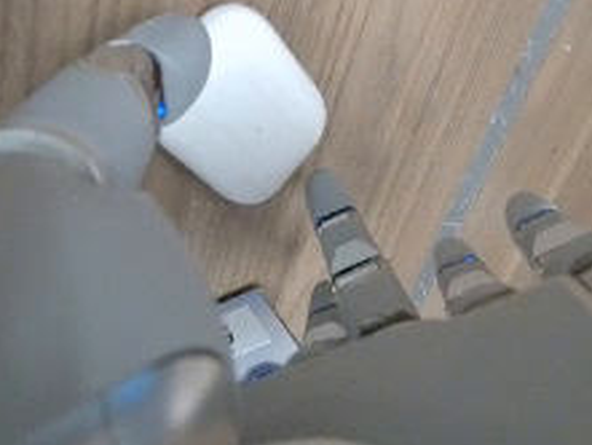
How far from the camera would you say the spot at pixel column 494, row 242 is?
35.5 centimetres
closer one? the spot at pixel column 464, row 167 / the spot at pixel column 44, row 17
The spot at pixel column 44, row 17
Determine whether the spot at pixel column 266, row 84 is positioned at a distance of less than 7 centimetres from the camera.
No
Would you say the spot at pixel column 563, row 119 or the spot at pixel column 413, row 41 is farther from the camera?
The spot at pixel column 563, row 119
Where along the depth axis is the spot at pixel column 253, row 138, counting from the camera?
17.5 centimetres
